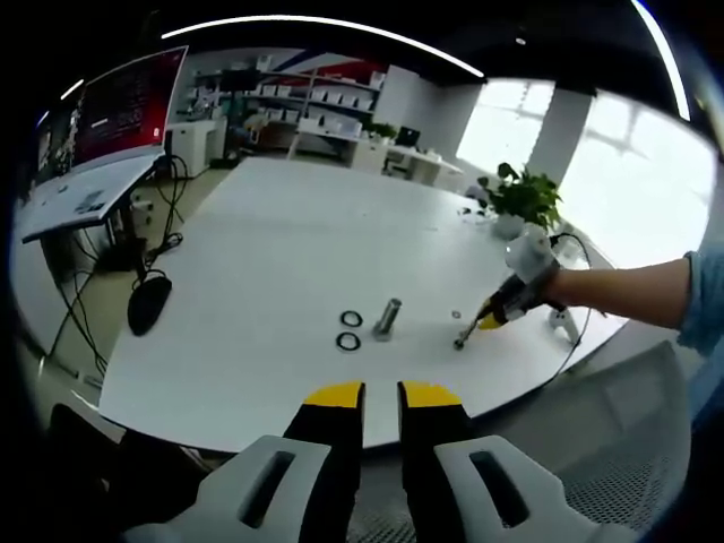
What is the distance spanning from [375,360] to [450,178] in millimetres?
3503

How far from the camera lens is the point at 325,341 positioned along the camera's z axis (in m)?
0.32

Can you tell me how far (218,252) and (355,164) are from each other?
3.03 m

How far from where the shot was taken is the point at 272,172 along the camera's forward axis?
84.4cm

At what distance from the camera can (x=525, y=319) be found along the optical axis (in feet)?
1.67

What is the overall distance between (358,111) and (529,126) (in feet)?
12.77

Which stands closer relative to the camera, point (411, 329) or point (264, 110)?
point (411, 329)

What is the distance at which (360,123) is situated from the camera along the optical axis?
120.85 inches

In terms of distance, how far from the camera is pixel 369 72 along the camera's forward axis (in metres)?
4.23

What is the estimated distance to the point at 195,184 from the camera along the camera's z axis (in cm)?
248.3

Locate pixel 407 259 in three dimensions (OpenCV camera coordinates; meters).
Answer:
(0.074, -0.037, 0.567)

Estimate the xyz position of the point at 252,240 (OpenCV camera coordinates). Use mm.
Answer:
(-263, -74, 460)

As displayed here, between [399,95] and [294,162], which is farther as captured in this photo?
[399,95]

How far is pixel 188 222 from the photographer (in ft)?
1.46

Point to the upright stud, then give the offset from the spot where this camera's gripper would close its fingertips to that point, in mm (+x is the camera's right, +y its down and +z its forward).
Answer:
(386, 318), offset (16, 11, 214)

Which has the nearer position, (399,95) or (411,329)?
(411,329)

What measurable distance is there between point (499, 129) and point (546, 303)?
421.2 cm

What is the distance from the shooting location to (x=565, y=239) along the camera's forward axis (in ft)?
3.26
